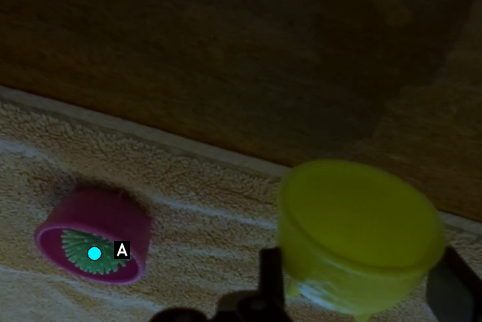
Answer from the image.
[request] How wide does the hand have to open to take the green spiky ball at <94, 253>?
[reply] about 3.6 cm
